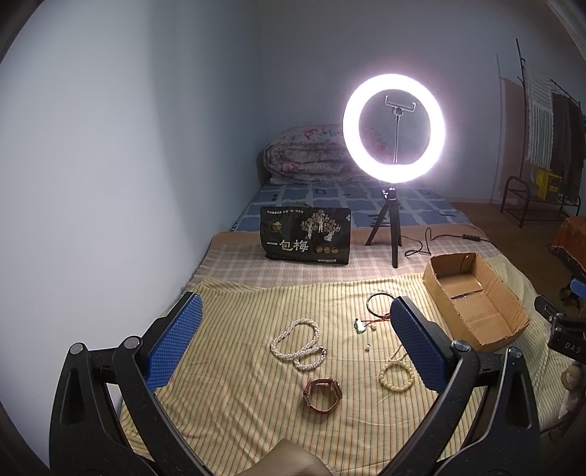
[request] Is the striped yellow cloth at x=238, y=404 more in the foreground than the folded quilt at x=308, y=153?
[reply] Yes
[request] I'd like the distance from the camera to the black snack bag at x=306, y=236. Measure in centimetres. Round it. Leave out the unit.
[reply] 58
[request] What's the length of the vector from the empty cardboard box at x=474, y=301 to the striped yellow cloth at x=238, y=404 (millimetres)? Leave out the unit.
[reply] 526
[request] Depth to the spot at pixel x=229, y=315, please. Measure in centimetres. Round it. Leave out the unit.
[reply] 45
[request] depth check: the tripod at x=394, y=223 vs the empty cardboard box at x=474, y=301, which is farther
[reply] tripod
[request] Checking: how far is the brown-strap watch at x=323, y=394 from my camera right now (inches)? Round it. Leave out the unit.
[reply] 11
